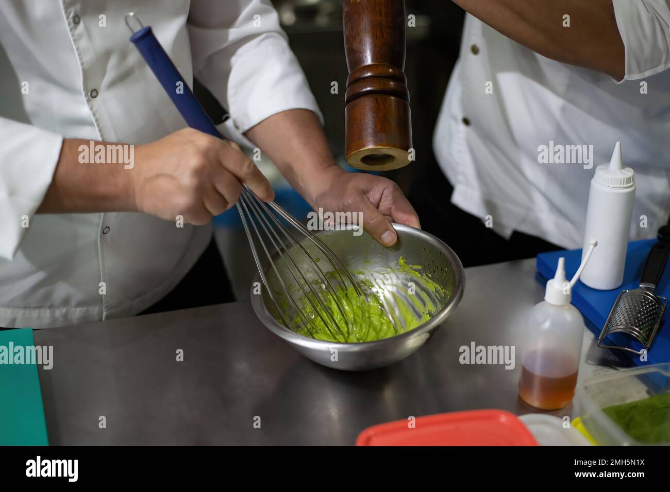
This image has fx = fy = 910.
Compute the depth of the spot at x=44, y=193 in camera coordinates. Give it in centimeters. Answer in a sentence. The spot at x=44, y=193 has a depth from the camera of 96.9 cm.
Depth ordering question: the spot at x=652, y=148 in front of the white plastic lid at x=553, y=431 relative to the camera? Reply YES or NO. NO
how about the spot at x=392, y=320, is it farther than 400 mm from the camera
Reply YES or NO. YES
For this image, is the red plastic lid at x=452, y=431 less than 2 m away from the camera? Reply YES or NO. YES
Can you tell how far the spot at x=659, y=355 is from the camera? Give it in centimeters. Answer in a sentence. From the lens, the spot at x=659, y=355 is about 99.3 cm away.
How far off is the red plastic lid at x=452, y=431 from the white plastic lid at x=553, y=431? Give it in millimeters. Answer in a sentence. Taking depth into account, the white plastic lid at x=553, y=431 and the red plastic lid at x=452, y=431 are 102 mm apart.
